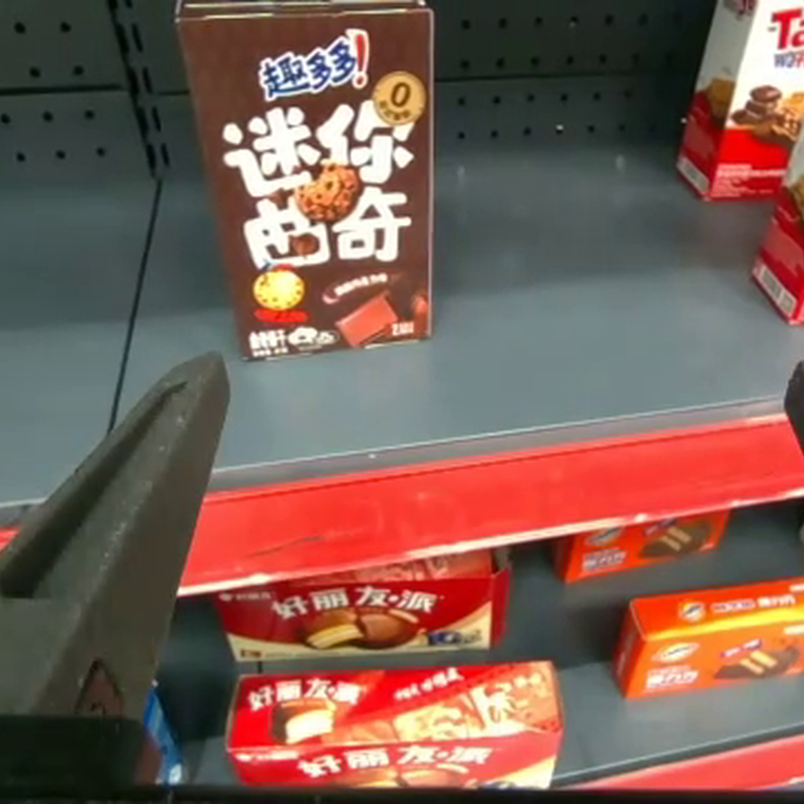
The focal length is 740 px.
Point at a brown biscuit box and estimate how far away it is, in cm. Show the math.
Location: (309, 70)
Endpoints: (208, 179), (429, 179)
Size in the image = 429 − 208 = 221 px
Physical size ≈ 7.8 cm
Depth = focal length × physical size / size in the image = 740 × 7.8 / 221 = 26.1 cm
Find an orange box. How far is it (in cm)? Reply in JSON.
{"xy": [711, 637], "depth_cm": 51.5}
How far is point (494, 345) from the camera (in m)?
0.306
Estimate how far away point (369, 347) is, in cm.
30.7
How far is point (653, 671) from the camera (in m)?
0.537
